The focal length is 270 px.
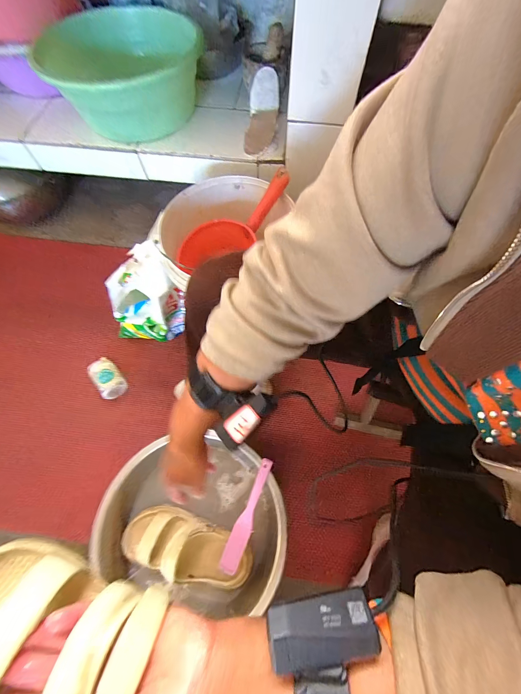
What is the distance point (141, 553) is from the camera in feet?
1.735

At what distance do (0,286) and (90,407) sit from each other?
0.545 metres

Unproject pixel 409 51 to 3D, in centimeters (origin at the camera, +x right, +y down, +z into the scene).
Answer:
(27.0, -53.1, 48.9)

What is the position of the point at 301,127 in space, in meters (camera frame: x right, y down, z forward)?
(0.087, -0.461, 0.574)

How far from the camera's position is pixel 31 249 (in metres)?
0.952

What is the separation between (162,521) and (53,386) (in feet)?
1.754

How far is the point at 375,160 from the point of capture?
162 mm

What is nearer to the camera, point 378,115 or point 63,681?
point 378,115

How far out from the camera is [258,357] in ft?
0.860

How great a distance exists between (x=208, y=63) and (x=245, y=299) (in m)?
0.918

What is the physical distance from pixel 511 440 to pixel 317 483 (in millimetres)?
540

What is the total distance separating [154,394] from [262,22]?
111.8 cm

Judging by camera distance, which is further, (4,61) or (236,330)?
(4,61)

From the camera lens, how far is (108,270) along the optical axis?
3.178 ft

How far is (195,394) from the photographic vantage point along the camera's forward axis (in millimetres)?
295

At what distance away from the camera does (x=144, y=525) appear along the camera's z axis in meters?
0.574

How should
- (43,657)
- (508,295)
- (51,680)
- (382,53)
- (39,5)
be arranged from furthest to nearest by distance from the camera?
1. (39,5)
2. (382,53)
3. (43,657)
4. (51,680)
5. (508,295)

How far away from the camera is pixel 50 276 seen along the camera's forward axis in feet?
3.129

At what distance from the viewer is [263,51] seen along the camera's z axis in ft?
2.234

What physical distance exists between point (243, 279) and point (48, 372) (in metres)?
0.880

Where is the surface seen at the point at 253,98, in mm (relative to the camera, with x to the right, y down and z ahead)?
(-16, -615, 679)

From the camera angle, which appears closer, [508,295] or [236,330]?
[508,295]

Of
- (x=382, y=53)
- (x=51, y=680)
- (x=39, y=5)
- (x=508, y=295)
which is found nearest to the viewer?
(x=508, y=295)
